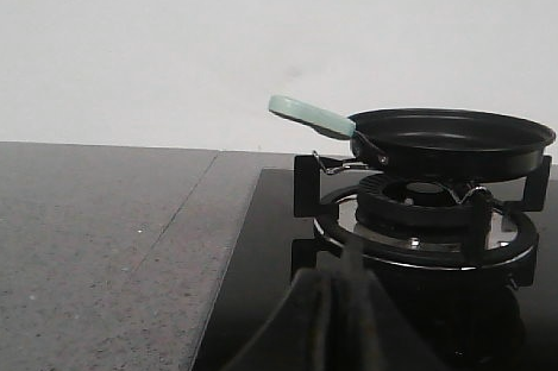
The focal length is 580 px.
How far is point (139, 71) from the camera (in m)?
0.695
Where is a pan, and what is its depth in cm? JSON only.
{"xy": [463, 157], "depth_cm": 39.1}
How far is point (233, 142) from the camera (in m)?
0.724
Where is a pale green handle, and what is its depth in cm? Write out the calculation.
Position in the image: (331, 124)
Opposite edges: (269, 100), (353, 133)
Span in pixels = sqrt((353 - 269)^2 + (133 - 100)^2) = 90 px
Physical span: about 6.3 cm
Depth = focal length * physical span / span in pixels = 580 * 6.3 / 90 = 40.6 cm
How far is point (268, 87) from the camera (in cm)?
70.7
